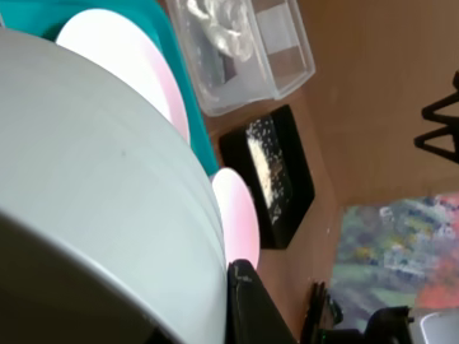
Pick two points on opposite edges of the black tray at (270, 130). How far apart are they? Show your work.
Real size ≈ 18.9 cm
Edge pixels: (251, 122), (298, 227)
Apparent size = √((298 - 251)² + (227 - 122)²) = 115 px
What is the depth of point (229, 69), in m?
0.579
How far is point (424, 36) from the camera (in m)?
0.991
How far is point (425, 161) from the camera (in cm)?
106.4
